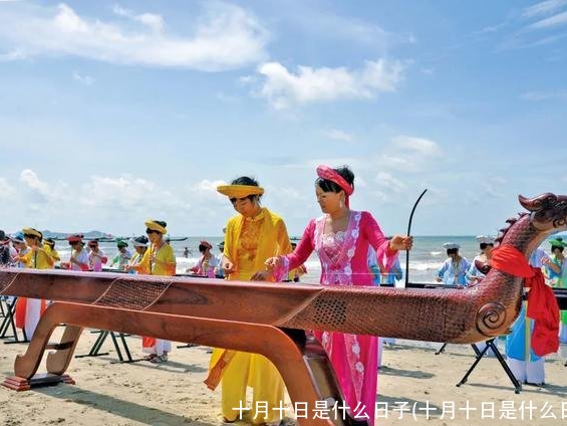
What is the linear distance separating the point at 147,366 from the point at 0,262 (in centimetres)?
225

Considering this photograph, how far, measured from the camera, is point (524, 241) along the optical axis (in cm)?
292

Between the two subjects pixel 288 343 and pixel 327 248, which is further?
pixel 327 248

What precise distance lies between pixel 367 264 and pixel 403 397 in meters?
2.48

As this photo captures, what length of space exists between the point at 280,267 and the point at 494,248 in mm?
1558

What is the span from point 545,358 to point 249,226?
18.8ft

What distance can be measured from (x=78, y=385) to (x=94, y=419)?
1.34 m

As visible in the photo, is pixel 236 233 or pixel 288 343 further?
pixel 236 233

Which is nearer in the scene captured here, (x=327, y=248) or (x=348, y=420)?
(x=348, y=420)

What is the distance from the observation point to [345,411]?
335 cm

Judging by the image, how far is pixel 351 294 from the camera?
10.3 feet

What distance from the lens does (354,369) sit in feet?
12.7

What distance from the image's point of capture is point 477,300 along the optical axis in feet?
9.24

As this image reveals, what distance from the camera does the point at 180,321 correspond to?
3.86 m

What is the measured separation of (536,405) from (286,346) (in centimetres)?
351

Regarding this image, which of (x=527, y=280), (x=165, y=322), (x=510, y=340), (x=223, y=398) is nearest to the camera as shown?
(x=527, y=280)

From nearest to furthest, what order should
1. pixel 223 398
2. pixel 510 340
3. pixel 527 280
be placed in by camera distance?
pixel 527 280
pixel 223 398
pixel 510 340

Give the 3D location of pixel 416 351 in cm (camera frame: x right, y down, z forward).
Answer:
(202, 209, 918)

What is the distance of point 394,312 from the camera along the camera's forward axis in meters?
2.99

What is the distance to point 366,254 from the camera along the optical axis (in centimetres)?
400

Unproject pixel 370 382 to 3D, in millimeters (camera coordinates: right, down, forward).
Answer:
(552, 1068, 3838)

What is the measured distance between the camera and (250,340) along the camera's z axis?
3.48m

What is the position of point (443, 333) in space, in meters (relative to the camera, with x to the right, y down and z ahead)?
(0.75, 0.56, 2.84)
